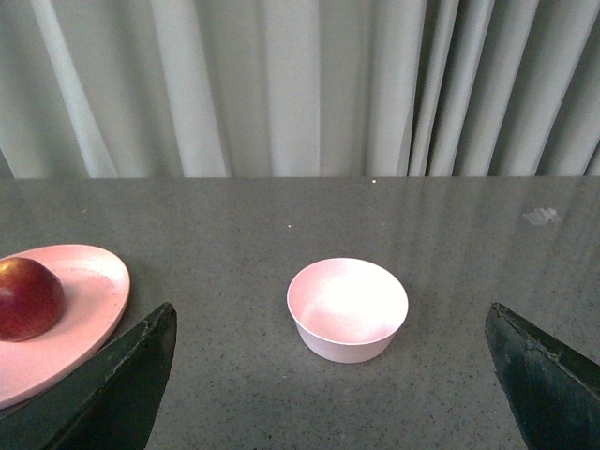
Q1. You're trying to reach the bowl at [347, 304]. Move left or right?
A1. right

Q2. how far left-right is the apple relative to the hand
A2. left 27.8 centimeters

